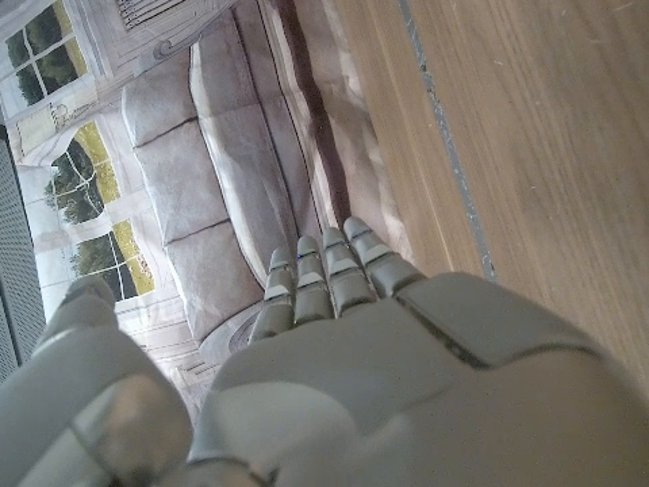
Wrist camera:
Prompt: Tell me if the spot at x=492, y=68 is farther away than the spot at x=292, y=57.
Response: no

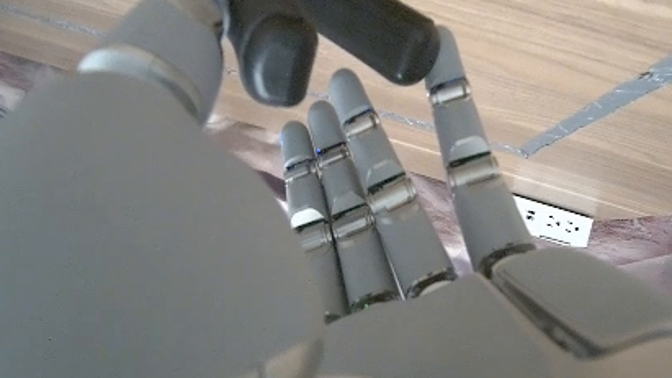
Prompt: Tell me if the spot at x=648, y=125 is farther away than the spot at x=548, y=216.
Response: no

